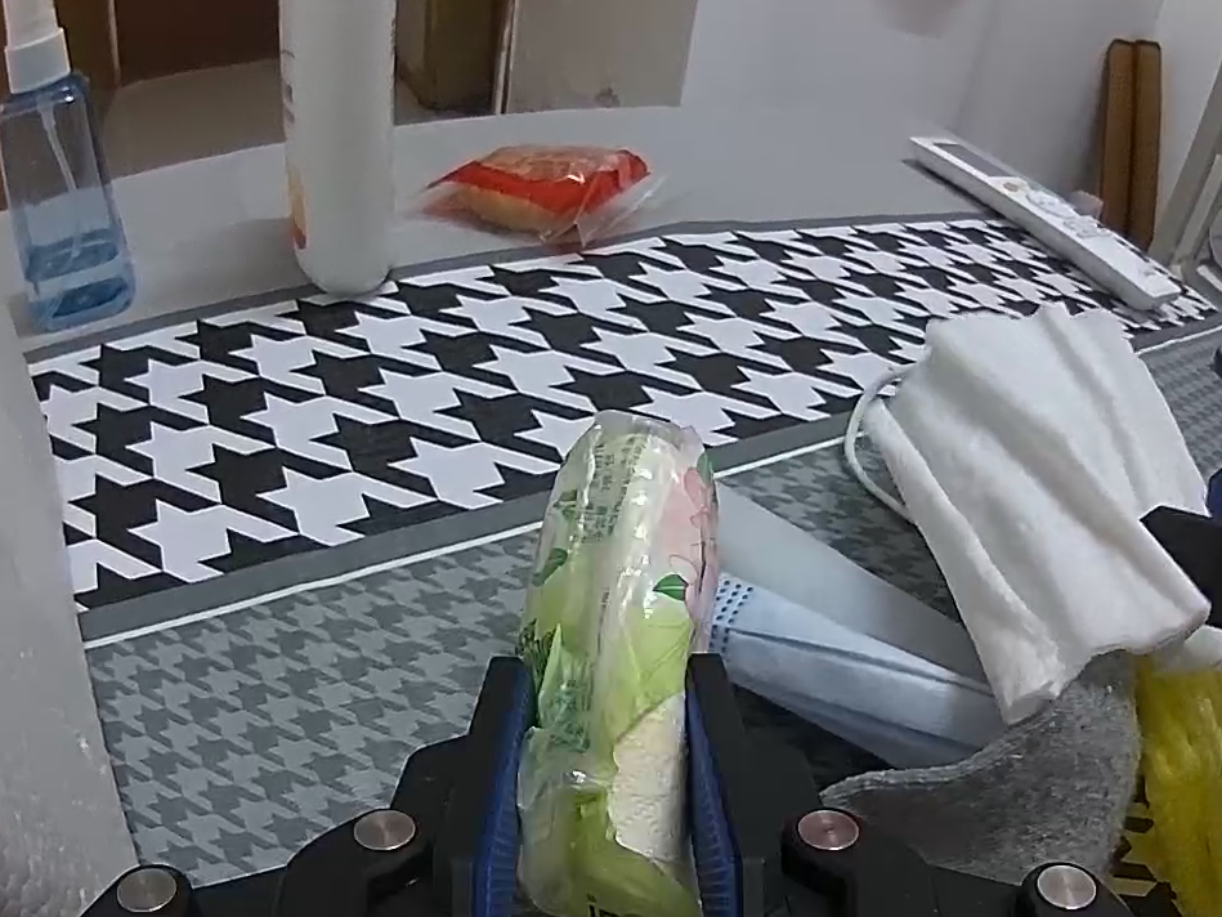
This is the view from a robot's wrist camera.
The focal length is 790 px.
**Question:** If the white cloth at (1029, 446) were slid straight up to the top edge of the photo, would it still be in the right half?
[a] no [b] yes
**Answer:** [b]

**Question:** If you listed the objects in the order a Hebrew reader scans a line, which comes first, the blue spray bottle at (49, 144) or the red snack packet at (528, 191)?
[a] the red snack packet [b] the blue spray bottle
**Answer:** [a]

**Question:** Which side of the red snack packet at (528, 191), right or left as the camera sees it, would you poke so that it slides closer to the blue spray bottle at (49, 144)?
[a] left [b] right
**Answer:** [b]

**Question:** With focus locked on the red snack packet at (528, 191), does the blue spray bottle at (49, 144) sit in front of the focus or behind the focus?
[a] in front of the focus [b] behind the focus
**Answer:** [a]

